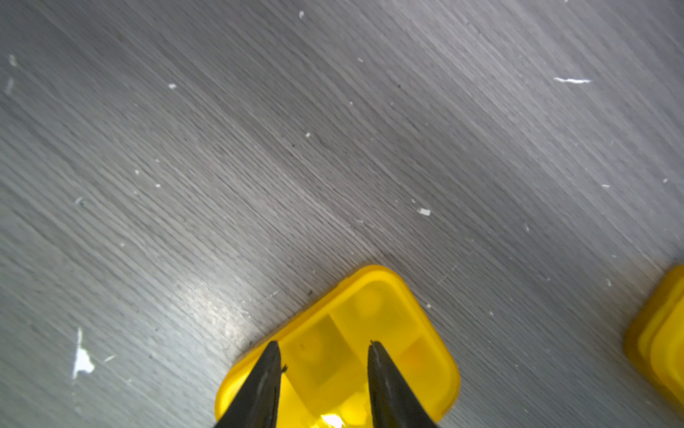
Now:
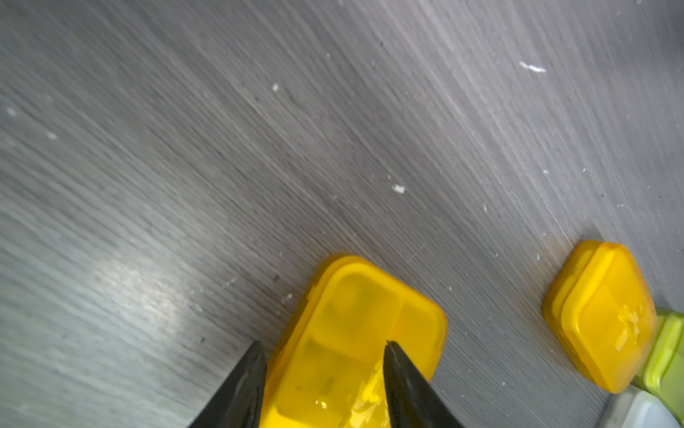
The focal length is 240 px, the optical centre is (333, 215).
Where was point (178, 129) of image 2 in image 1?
[236, 173]
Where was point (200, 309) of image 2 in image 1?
[249, 316]
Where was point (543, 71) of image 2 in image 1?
[587, 81]
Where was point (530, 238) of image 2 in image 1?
[594, 261]
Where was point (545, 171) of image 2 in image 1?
[605, 185]
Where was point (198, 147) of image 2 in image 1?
[250, 186]
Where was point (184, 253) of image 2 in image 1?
[238, 269]
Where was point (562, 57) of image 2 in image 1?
[610, 63]
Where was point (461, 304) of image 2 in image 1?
[506, 332]
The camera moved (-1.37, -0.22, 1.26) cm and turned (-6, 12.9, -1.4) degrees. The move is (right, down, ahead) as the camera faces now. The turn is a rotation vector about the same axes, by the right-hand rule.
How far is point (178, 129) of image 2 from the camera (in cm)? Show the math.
In image 1: (236, 173)
Lens distortion: small
With the camera's turn undone = (236, 173) rotated by (6, -12.9, 1.4) degrees = (163, 135)
Disparity in x = 163 - 178 = -15 px
Pixels from centre = 163 - 333 = -170 px
Depth = (focal length × move right - pixels from centre × move ahead) / disparity = (240 × (-1.37) - (-170) × 1.26) / (-15) = (-328.8 - (-214.2)) / (-15) = -114.6 / (-15) = 7.6 cm
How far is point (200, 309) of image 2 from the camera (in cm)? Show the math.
In image 1: (249, 316)
Lens distortion: small
With the camera's turn undone = (249, 316) rotated by (6, -12.9, 1.4) degrees = (184, 294)
Disparity in x = 184 - 200 = -16 px
Pixels from centre = 184 - 333 = -149 px
Depth = (focal length × move right - pixels from centre × move ahead) / disparity = (240 × (-1.37) - (-149) × 1.26) / (-16) = (-328.8 - (-187.74)) / (-16) = -141.06 / (-16) = 8.8 cm
